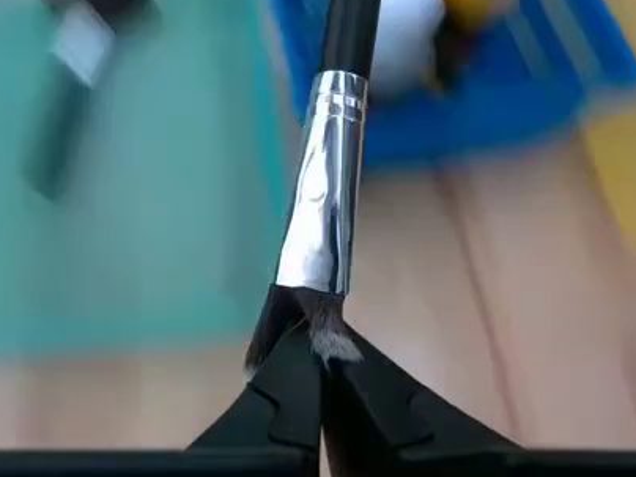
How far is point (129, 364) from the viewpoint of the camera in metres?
0.23

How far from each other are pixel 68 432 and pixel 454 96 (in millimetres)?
262

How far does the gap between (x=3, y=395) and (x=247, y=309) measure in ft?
0.39

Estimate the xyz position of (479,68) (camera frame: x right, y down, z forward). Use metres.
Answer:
(0.092, -0.097, 0.304)

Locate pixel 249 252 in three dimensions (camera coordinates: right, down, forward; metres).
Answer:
(-0.034, 0.007, 0.252)

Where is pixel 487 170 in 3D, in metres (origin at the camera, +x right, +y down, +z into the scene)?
(0.088, -0.035, 0.279)

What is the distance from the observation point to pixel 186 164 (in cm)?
27.1

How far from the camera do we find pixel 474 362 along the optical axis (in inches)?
9.38

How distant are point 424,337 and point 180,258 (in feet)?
0.41

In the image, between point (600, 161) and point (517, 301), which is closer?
point (517, 301)

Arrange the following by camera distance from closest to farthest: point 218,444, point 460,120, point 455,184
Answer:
point 218,444 < point 460,120 < point 455,184

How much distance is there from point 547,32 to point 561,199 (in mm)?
88

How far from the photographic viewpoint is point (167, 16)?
310 mm

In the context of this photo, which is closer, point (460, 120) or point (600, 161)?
point (460, 120)

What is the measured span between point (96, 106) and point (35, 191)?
0.06m

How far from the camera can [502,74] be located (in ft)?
0.99

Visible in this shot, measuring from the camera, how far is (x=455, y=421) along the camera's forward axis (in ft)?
0.21

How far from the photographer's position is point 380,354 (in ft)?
0.29

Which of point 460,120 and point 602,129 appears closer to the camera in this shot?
point 460,120

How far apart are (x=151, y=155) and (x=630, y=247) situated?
0.25 m

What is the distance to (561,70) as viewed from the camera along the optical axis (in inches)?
10.74

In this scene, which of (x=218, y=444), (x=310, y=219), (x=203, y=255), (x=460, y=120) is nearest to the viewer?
(x=218, y=444)

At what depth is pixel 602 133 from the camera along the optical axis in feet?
0.96
